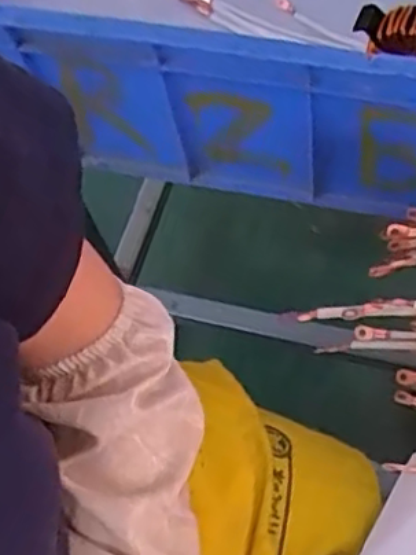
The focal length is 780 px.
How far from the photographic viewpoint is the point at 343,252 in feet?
5.153

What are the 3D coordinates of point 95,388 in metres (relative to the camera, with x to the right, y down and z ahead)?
(-0.054, 0.055, 0.384)

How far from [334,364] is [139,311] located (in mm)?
882

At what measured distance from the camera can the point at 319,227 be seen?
1.561 m

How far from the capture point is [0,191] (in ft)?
0.977

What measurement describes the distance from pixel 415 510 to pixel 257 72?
34.2 centimetres

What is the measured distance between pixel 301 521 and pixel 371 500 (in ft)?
0.188

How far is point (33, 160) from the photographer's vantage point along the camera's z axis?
323 mm

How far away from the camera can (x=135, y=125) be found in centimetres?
71.7

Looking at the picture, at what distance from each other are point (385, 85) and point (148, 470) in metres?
0.341

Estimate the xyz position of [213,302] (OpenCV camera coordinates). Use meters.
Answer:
(0.011, 0.042, 1.218)

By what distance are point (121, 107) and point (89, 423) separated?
39.7 centimetres

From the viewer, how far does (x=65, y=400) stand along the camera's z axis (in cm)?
38.3

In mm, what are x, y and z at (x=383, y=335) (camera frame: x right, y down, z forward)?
(144, 48, 622)

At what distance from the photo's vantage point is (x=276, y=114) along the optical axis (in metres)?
0.657

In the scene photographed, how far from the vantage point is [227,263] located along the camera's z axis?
5.564ft

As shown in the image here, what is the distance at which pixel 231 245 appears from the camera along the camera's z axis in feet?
5.494

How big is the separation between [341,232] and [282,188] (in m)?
0.842
